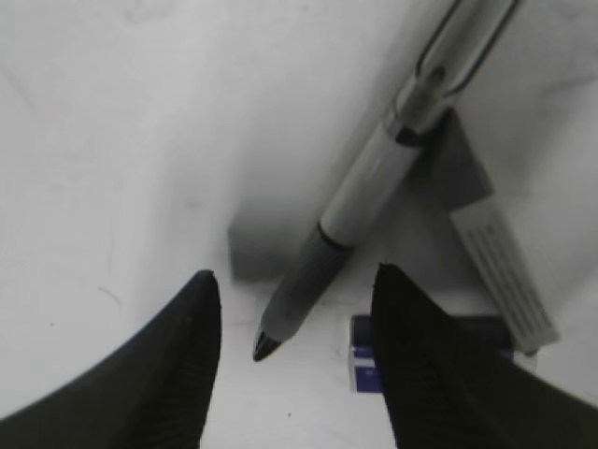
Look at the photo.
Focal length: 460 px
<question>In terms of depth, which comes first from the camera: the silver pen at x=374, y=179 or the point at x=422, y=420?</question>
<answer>Going with the point at x=422, y=420.</answer>
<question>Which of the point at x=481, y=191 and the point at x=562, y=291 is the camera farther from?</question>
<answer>It would be the point at x=562, y=291.</answer>
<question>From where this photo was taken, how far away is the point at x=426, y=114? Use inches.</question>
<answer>Estimated at 3.8 inches.</answer>
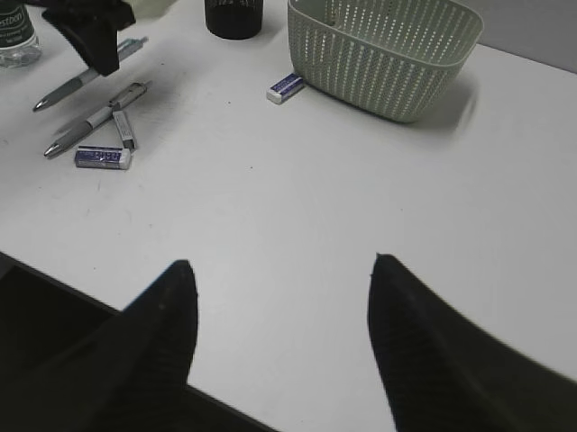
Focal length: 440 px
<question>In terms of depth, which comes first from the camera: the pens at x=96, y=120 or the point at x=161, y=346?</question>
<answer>Going with the point at x=161, y=346.</answer>
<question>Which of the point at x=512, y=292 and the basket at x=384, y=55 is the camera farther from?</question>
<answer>It would be the basket at x=384, y=55.</answer>
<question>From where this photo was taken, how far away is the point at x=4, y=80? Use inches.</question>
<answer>Estimated at 19.7 inches.</answer>
